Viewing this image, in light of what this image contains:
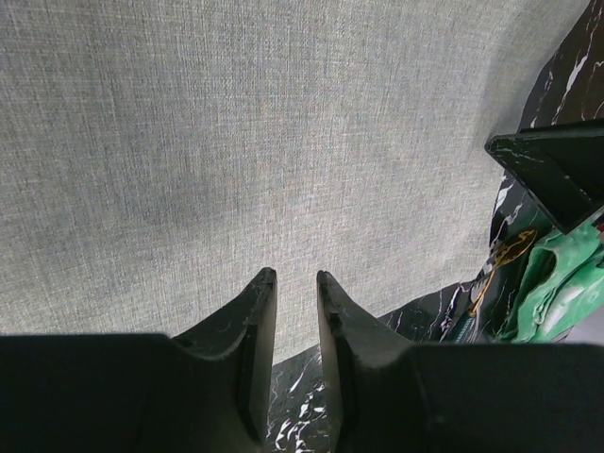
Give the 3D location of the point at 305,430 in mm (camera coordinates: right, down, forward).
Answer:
(2, 169, 308)

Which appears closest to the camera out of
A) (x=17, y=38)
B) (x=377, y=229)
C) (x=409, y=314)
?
(x=17, y=38)

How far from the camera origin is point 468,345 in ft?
0.11

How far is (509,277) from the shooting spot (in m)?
0.41

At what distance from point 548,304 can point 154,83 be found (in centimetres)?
51.6

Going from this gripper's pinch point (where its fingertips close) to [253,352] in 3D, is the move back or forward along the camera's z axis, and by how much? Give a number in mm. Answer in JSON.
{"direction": "back", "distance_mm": 68}

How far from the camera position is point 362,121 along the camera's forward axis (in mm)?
192

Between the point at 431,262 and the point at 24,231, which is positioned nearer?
the point at 24,231

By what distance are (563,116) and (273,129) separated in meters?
0.28

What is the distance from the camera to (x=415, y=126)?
21.6cm

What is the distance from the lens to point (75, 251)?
142 millimetres

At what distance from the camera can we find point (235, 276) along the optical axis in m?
0.19

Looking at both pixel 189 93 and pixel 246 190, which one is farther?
pixel 246 190

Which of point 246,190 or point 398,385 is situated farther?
point 246,190

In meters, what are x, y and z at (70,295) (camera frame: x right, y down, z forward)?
(-0.095, 0.027, 0.148)

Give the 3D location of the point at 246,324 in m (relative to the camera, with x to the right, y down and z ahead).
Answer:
(-0.013, 0.022, 0.087)

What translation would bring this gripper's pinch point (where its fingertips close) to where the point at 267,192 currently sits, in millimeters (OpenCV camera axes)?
(-16, -37, 30)

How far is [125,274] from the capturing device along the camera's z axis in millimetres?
158

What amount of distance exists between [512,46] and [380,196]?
13.1 cm

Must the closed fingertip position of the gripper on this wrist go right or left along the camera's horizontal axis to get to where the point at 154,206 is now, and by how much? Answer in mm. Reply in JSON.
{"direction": "left", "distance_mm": 60}

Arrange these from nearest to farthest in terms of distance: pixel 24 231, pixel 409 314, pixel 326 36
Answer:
pixel 24 231, pixel 326 36, pixel 409 314

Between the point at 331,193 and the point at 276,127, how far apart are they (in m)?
0.05

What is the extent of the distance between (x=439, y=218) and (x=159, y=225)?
0.658ft

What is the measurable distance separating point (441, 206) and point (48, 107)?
0.24 meters

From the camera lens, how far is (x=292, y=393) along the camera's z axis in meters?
0.27

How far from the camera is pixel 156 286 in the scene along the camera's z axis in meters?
0.17

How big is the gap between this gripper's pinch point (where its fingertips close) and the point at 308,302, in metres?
0.09
